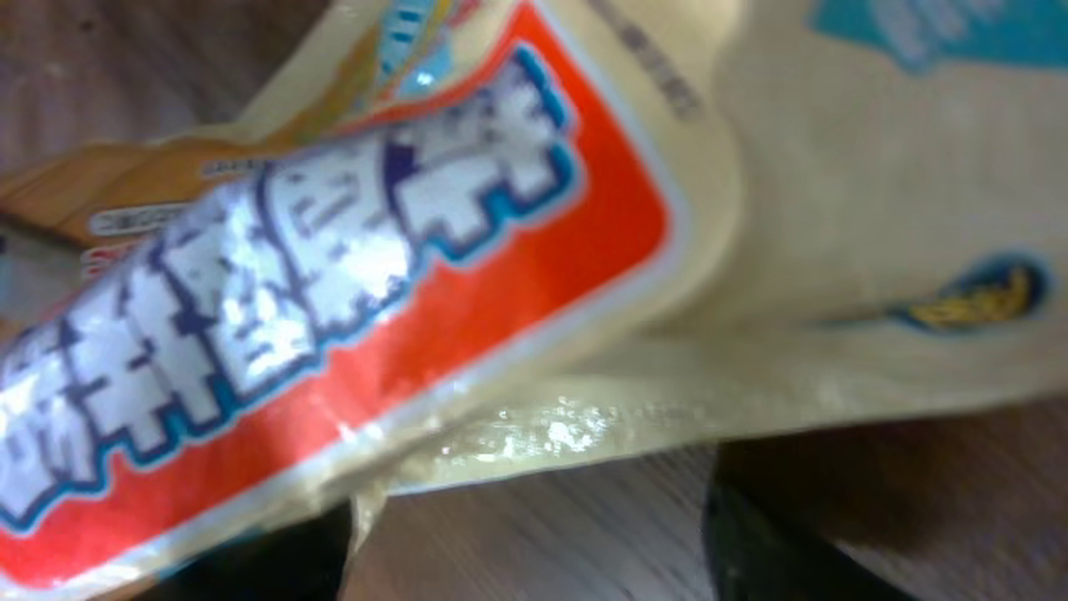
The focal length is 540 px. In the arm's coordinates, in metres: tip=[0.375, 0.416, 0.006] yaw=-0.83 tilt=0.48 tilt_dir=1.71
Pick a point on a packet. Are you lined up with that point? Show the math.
Packet: at (431, 257)
Going straight down, the gripper lands at: (558, 461)
Error right in the image: about 0.005 m, ignoring height (the point only appears left of the landing spot because of the viewpoint)
Error up in the image: about 0.046 m
Image right, in the arm's axes = (cos(yaw), sin(yaw)) = (cos(-0.83), sin(-0.83)) = (0.675, -0.738)
Image up, in the arm's axes = (-sin(yaw), cos(yaw)) = (0.738, 0.675)
Move = error right * image right + error up * image up = 0.005 * (0.675, -0.738) + 0.046 * (0.738, 0.675) = (0.037, 0.027) m
Target = tip + move = (0.375, 0.416) + (0.037, 0.027) = (0.412, 0.443) m
Distance to move = sqrt(0.037^2 + 0.027^2) = 0.046 m
Lined up (within 0.02 m)? 0.046 >= 0.02, so no
